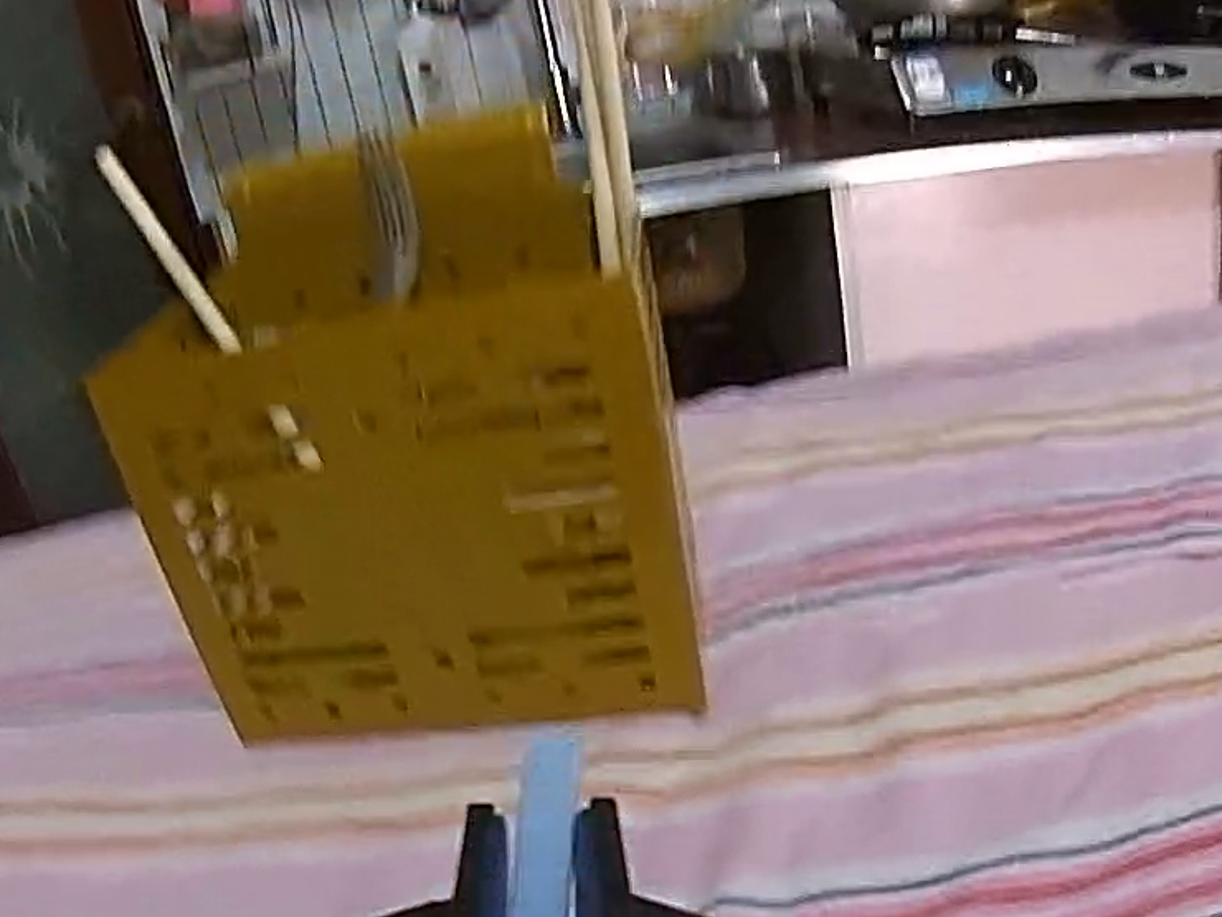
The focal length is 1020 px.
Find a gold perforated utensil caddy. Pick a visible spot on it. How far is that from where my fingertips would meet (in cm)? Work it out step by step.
Where the fingertips would meet: pixel (542, 845), depth ≈ 12.9 cm
Gold perforated utensil caddy: pixel (415, 513), depth ≈ 26.6 cm
Forward = object depth - fingertip depth = 26.6 - 12.9 = 13.7 cm
Right of the fingertips ≈ -3.2 cm
Down from the fingertips ≈ -5.0 cm
Straight-line distance = √(forward² + right² + down²) = √(13.7² + (-3.2)² + (-5.0)²) = 14.9 cm
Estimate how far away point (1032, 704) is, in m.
0.25
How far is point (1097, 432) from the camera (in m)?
0.35
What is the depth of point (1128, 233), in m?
1.02
